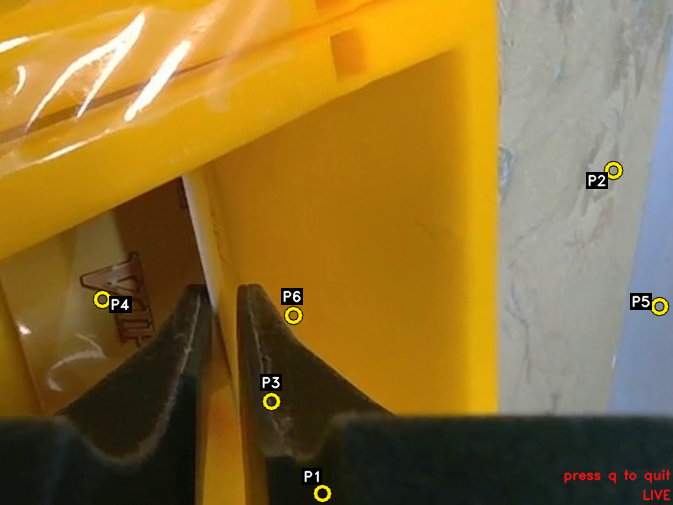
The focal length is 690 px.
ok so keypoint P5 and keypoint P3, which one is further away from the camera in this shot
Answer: Keypoint P5
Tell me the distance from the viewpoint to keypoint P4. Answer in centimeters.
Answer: About 15.2 centimetres
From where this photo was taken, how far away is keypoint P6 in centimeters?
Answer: About 16.7 centimetres
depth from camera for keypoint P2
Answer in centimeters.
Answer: About 35.5 centimetres
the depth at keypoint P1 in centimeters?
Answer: About 4.0 centimetres
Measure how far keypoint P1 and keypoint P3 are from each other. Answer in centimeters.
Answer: About 4.4 centimetres
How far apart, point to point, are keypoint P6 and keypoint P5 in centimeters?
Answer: About 32.7 centimetres
